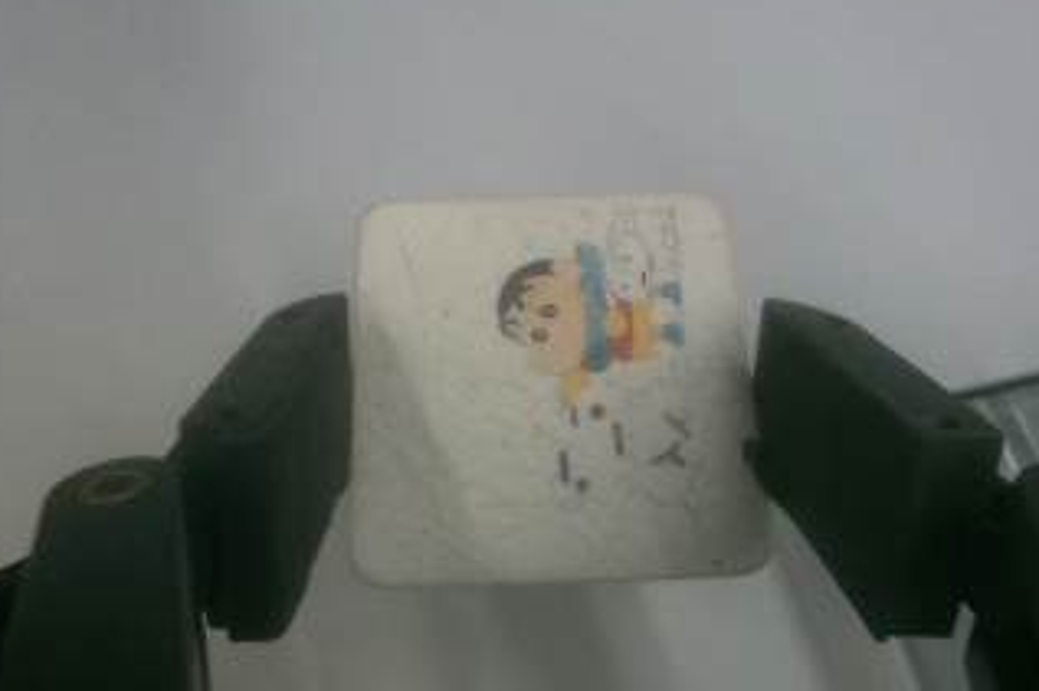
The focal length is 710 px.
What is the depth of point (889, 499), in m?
0.067
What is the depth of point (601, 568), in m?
0.083
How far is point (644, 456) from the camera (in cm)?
8.6
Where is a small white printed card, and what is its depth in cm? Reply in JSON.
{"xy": [552, 410], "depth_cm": 8.7}
